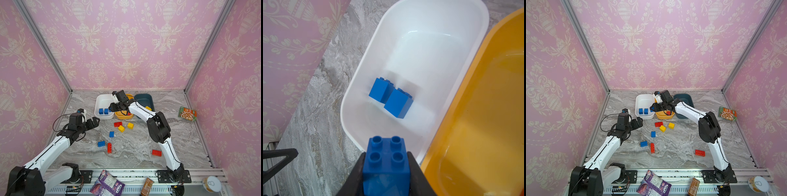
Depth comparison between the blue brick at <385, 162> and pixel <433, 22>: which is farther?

pixel <433, 22>

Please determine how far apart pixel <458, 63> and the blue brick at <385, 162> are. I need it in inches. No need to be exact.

7 inches

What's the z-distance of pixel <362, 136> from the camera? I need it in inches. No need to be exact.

8 inches

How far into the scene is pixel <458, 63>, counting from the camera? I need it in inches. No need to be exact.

7 inches

